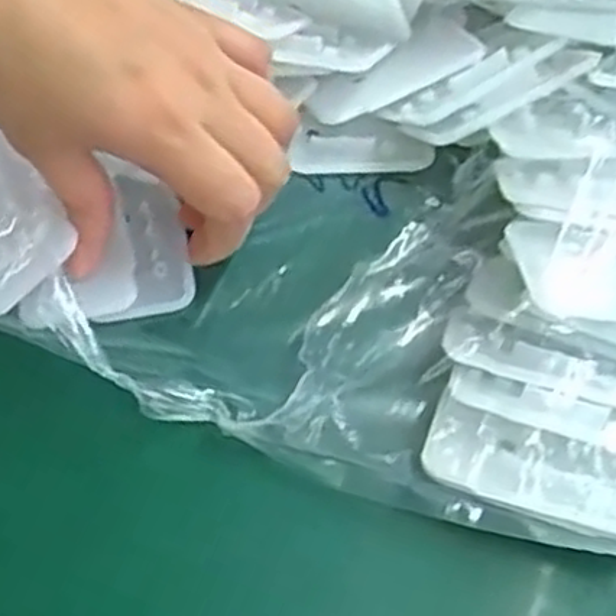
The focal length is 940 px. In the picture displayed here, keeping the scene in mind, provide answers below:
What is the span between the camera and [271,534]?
294 millimetres

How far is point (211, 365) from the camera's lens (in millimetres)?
319

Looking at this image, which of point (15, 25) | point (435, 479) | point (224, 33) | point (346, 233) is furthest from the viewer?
point (346, 233)

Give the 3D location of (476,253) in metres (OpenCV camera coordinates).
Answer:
(0.053, -0.017, 0.319)

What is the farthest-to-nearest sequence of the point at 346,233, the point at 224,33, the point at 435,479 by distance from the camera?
the point at 346,233, the point at 224,33, the point at 435,479

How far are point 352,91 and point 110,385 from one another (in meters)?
0.156

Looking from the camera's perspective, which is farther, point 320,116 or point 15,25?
point 320,116

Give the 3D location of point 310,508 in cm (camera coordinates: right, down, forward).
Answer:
(0.0, 6.2, 29.5)

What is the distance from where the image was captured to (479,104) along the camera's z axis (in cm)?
35.5

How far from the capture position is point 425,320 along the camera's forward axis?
12.37 inches

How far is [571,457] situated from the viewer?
0.288 meters

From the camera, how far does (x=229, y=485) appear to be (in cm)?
29.8

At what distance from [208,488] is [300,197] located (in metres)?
0.128

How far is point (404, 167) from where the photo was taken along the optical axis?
37.0 cm

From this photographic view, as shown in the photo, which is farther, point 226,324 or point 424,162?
point 424,162

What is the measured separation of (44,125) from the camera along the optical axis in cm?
28.9

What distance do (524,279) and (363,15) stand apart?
12.7 cm

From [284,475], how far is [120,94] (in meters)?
0.127

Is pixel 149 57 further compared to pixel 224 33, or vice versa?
pixel 224 33

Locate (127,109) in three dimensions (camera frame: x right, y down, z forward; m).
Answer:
(-0.054, -0.060, 0.281)

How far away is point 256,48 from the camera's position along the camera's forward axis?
1.054 feet

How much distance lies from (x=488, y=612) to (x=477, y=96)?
17.9 centimetres

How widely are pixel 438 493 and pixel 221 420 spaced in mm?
70
